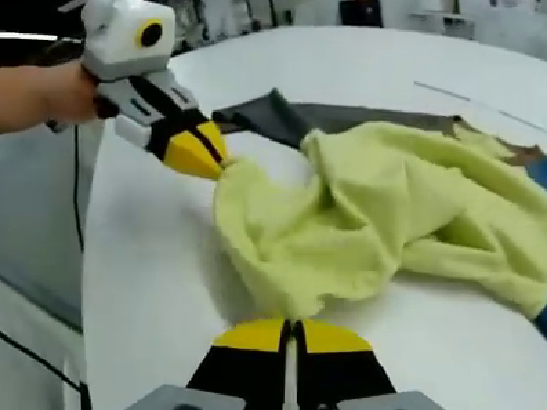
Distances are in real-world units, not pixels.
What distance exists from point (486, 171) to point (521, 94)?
0.329m

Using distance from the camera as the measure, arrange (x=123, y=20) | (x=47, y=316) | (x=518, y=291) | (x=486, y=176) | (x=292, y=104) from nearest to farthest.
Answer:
(x=518, y=291), (x=123, y=20), (x=486, y=176), (x=47, y=316), (x=292, y=104)

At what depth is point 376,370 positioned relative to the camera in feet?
0.232

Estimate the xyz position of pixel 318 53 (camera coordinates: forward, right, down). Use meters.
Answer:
(0.788, 0.134, -0.455)

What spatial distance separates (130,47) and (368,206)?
8.46 inches

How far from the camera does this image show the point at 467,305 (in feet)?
0.488

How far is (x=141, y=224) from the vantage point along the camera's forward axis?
288mm

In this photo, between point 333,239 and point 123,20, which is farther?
point 123,20

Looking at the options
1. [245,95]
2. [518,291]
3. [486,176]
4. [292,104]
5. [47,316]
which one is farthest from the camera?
[245,95]

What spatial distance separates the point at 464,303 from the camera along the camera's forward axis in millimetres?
151

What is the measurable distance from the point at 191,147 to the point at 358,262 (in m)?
0.140

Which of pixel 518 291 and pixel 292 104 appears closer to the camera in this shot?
pixel 518 291

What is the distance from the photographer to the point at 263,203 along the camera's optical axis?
0.586 feet

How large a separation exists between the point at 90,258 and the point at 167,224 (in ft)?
0.315

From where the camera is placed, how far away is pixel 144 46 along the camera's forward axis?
19.8 centimetres

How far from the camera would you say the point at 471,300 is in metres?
0.151

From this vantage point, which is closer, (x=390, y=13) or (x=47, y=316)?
(x=47, y=316)

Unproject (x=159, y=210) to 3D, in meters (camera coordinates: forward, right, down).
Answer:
(0.301, -0.123, 0.007)

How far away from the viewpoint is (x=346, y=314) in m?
0.171

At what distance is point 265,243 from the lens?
0.153 meters

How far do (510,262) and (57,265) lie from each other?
53.5 cm

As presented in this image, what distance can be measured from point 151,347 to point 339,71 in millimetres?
612

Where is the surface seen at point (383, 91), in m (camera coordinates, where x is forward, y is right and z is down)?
(0.442, 0.185, -0.189)
